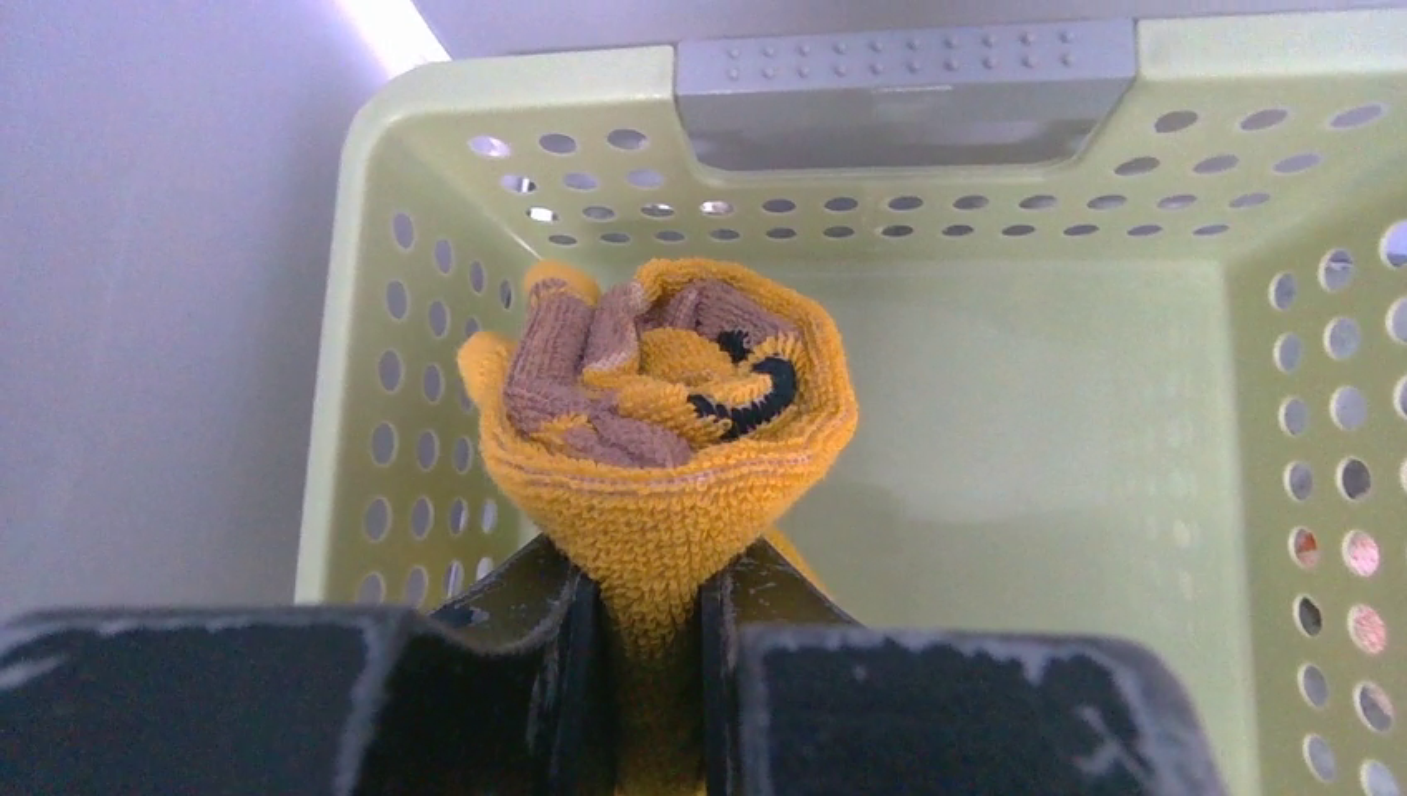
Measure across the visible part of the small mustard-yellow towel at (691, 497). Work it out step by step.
Actual span ≈ 4.3 cm
Edges: (563, 550), (852, 433)
Span in pixels = √((852 − 563)² + (550 − 433)²) = 312 px
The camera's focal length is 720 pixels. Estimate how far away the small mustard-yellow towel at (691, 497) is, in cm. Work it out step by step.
Distance from the camera = focal length × actual span ÷ span in pixels = 720 × 4.3 ÷ 312 = 9.9 cm
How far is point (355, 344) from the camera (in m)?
0.147
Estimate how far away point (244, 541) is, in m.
0.152
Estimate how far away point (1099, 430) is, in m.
0.181
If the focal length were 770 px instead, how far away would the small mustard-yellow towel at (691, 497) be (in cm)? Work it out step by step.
Distance from the camera = focal length × actual span ÷ span in pixels = 770 × 4.3 ÷ 312 = 10.6 cm
